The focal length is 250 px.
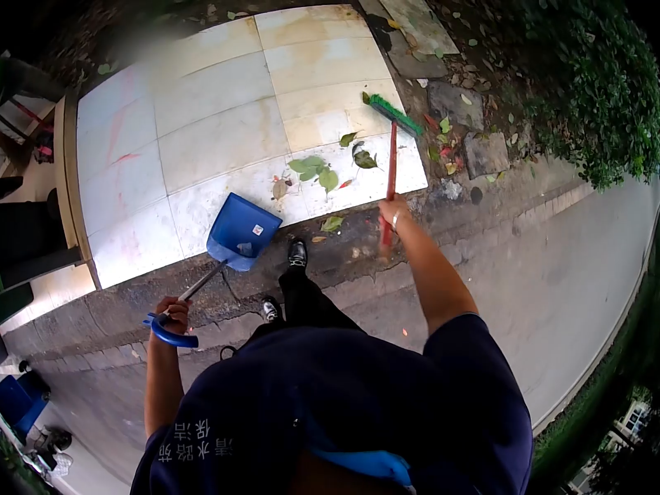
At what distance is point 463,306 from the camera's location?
32.6 cm

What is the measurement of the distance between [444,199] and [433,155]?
23.7 centimetres

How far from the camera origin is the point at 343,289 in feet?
4.158

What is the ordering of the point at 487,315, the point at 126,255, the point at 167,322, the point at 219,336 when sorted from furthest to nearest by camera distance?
1. the point at 487,315
2. the point at 219,336
3. the point at 126,255
4. the point at 167,322

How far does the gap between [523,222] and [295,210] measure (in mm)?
1626

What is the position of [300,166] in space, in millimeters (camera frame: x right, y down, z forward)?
(-123, -343, 1039)

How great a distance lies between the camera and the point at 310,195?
1.060m

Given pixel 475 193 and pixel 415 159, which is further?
pixel 475 193

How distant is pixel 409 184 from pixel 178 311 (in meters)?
1.058

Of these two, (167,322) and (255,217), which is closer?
(167,322)

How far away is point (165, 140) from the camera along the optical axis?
91.2cm

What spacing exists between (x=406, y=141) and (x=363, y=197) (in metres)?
0.365

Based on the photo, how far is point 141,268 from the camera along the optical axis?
946mm

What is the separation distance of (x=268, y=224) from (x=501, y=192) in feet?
4.420

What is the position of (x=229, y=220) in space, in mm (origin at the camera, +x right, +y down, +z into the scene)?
(-416, -112, 993)

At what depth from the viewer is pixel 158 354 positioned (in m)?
0.341

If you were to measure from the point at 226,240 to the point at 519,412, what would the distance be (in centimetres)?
105.3

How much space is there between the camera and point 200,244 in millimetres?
1002

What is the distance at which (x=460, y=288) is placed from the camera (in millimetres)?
345

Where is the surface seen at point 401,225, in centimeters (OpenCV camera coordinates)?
(13.6, -4.1, 46.8)

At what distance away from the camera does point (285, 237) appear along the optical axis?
3.620 feet

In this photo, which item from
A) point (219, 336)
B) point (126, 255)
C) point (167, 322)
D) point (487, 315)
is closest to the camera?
point (167, 322)

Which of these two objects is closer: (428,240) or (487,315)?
(428,240)
